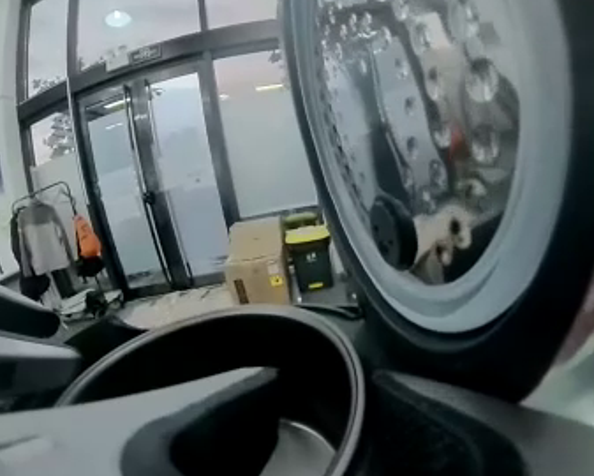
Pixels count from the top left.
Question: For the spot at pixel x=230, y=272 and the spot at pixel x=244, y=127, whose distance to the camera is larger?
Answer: Farther: the spot at pixel x=244, y=127

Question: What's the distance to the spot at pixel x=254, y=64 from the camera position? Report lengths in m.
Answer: The spot at pixel x=254, y=64 sits about 2.52 metres away.

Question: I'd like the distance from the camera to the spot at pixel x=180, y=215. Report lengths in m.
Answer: Roughly 2.82 metres from the viewpoint.

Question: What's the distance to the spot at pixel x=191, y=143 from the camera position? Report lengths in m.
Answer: Estimated at 2.66 metres.

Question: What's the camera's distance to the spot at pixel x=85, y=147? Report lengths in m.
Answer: About 2.54 metres.

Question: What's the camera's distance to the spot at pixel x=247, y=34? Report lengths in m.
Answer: Approximately 2.38 metres.

